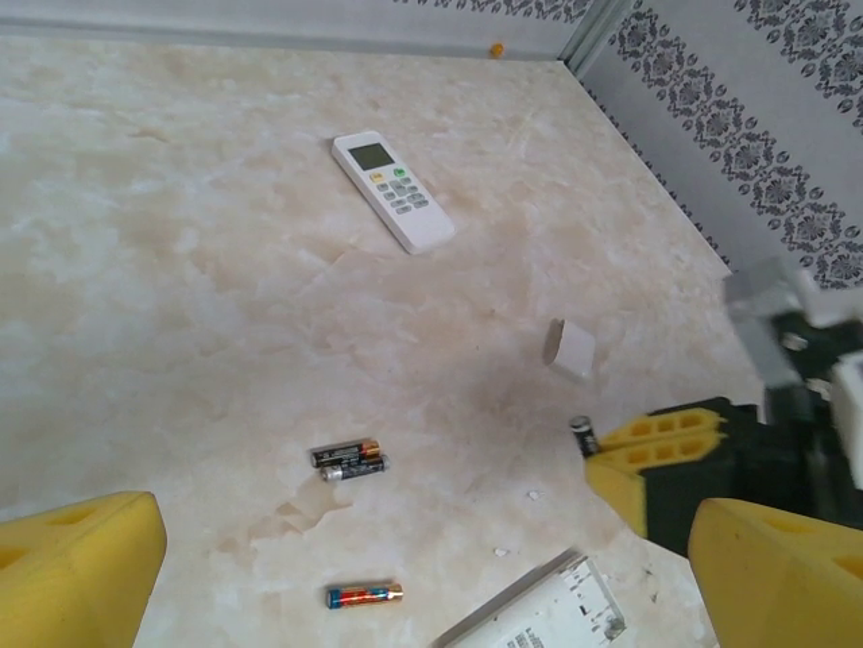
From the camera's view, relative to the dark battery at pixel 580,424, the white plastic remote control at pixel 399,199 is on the left.
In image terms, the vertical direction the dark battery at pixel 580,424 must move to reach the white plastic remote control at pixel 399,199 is up.
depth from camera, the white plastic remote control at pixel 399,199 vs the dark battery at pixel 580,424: farther
